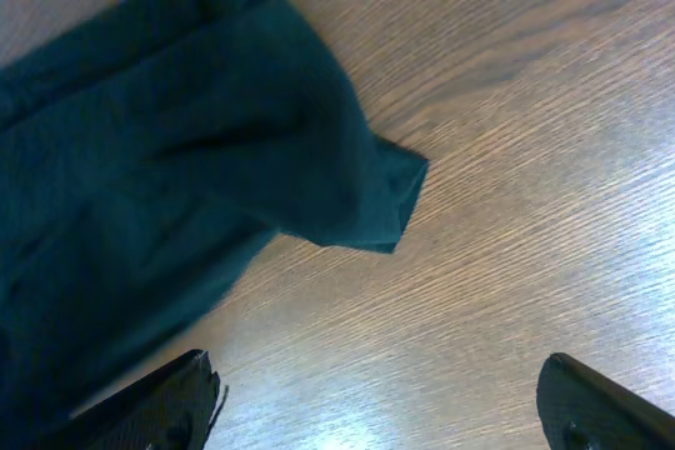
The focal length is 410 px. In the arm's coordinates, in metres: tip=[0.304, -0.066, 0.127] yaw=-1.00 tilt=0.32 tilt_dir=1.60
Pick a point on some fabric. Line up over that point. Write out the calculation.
Fabric: at (178, 141)
Spot straight below the gripper: (446, 225)
Error right in the picture ≈ -0.165 m
Error up in the picture ≈ 0.042 m
Picture right, in the arm's axes = (cos(yaw), sin(yaw)) = (cos(-1.00), sin(-1.00)) = (0.540, -0.841)
Picture up, in the arm's axes = (-sin(yaw), cos(yaw)) = (0.841, 0.540)
Move = error right · picture right + error up · picture up = -0.165 · (0.540, -0.841) + 0.042 · (0.841, 0.540) = (-0.054, 0.161) m
New position = tip + move = (0.304, -0.066) + (-0.054, 0.161) = (0.250, 0.095) m
Distance to move = √((-0.054)² + 0.161²) = 0.170 m
Lined up before moving (within 0.02 m)? 0.170 ≥ 0.02, so no
